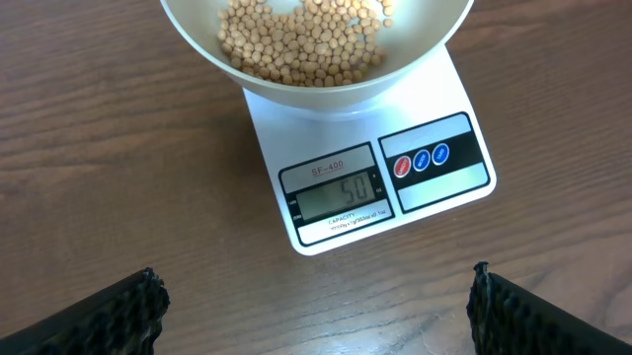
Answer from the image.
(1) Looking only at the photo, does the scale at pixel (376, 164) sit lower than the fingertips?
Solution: No.
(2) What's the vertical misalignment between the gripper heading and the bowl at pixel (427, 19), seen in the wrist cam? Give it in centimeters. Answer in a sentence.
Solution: In the gripper's frame, the bowl sits relative to its pointing line, up or down, at 7.4 cm up.
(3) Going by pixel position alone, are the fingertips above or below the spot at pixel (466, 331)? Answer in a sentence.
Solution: The fingertips appear above the spot at pixel (466, 331) in the photo.
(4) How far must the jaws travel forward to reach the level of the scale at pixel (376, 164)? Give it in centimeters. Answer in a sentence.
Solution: The approach depth from the fingertips to the scale is about 13.3 cm.
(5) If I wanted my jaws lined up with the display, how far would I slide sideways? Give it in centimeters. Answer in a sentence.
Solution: The arm's lateral step to align the jaws with the display is 1.7 cm right.
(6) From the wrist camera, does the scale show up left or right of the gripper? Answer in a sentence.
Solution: Relative to the end effector, the scale falls on the right.
